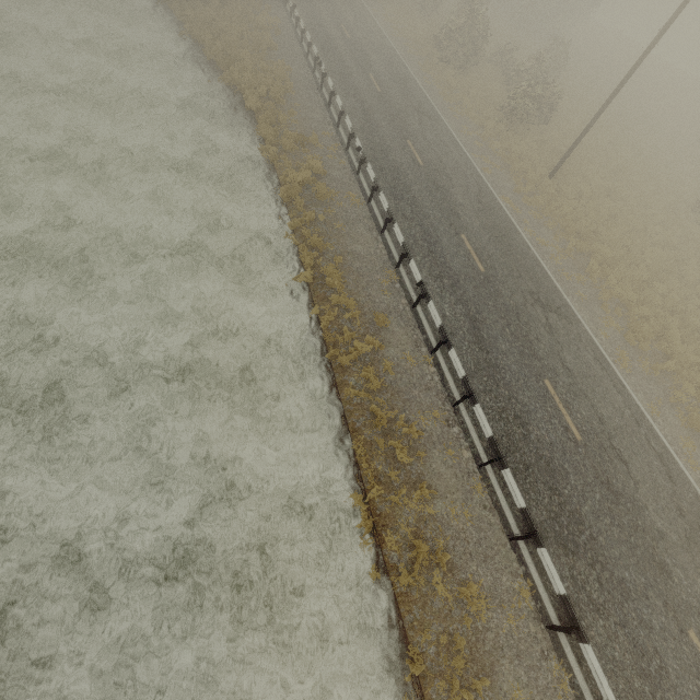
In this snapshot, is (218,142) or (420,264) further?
(218,142)

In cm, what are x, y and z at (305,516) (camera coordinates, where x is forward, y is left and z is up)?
(945, 120, -451)

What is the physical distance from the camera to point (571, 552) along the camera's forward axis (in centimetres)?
965

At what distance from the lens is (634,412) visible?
12766 mm

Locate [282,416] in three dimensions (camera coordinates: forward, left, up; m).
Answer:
(10.72, 2.06, -2.03)

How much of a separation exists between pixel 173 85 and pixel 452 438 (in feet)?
72.9

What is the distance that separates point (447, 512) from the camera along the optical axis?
32.0 ft

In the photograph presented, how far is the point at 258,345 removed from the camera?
11805 millimetres

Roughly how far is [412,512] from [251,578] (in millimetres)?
4401

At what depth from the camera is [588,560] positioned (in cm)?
962

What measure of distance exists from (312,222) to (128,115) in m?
10.8

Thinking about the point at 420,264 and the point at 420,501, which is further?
the point at 420,264

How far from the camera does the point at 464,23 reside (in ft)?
79.6

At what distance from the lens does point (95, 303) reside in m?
11.4

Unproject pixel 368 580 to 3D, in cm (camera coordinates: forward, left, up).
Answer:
(891, -46, -586)

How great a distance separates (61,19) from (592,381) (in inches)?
1287

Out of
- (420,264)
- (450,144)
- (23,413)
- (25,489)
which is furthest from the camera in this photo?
(450,144)

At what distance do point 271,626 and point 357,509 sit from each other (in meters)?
3.24

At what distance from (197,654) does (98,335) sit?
8998 millimetres

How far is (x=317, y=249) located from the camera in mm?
13945

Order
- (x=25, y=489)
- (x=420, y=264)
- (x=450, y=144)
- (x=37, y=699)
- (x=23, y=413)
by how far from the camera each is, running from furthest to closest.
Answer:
1. (x=450, y=144)
2. (x=420, y=264)
3. (x=23, y=413)
4. (x=25, y=489)
5. (x=37, y=699)

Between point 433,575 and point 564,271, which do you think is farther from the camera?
point 564,271
